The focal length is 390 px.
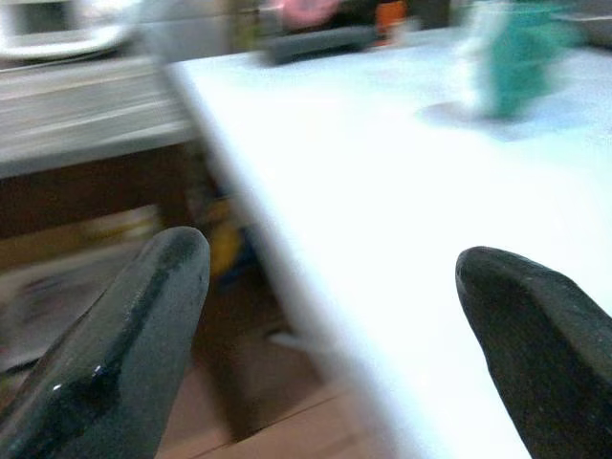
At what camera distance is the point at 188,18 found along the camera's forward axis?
3.009ft

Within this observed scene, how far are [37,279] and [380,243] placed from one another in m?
0.936

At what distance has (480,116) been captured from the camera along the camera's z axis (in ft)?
1.125

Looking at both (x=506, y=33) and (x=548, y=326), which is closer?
(x=548, y=326)

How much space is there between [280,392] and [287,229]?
0.770m

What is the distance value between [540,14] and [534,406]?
32.3 cm

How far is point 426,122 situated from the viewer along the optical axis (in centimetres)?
33.8

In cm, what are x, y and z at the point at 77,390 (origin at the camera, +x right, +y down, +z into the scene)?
(-3.2, 2.2, 5.4)

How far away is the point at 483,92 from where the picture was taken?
349 millimetres

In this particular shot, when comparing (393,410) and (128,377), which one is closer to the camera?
(128,377)

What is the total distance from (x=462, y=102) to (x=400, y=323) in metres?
0.278

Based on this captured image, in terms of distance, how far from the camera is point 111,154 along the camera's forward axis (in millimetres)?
370

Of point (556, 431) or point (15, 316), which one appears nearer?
point (556, 431)

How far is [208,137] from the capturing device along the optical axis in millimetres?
382

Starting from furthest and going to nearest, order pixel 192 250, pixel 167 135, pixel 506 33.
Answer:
pixel 167 135 → pixel 506 33 → pixel 192 250

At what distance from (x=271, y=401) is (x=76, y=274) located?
525 mm

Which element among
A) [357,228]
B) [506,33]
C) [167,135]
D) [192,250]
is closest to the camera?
[192,250]

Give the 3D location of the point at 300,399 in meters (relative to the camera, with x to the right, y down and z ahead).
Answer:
(-0.021, 0.387, 0.885)

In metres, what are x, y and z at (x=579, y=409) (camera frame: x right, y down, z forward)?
(0.042, 0.028, 0.061)

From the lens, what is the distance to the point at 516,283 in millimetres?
77

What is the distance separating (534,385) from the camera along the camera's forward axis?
0.233ft

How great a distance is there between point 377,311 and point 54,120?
0.412 metres

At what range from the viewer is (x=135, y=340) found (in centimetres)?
6.1
